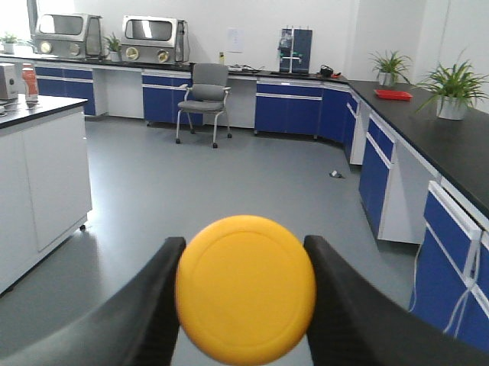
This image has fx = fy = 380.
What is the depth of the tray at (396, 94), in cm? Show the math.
True span ≈ 26.5 cm
Opposite edges: (376, 93), (411, 96)
Apparent span = √((411 − 376)² + (96 − 93)²) = 35 px
Distance = focal length × true span / apparent span = 380 × 26.5 / 35 = 287.7 cm
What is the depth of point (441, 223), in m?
1.257
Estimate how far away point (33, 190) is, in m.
1.847
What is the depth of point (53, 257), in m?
2.038
